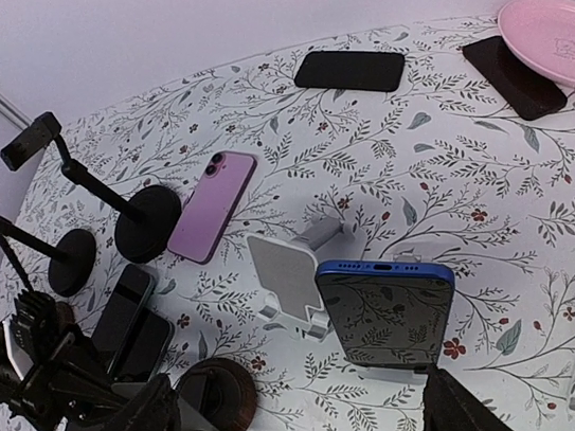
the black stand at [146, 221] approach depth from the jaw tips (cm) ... 33.3
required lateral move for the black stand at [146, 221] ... left
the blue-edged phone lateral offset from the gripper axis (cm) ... 4.7 to the right
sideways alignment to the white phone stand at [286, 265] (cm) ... 0.9 to the left
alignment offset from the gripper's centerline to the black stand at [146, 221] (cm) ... 19.7 to the left, then 11.6 down
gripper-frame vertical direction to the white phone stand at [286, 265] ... down
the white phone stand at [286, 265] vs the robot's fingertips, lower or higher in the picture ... higher
